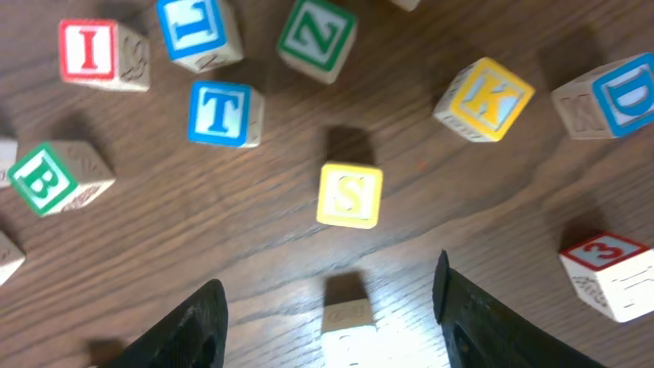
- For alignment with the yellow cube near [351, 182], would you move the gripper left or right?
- Right.
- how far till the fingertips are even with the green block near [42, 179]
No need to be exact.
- 8 cm.
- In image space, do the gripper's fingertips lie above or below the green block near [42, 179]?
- Below.
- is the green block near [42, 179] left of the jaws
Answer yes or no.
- Yes.
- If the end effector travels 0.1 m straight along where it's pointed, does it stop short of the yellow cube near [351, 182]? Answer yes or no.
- No.
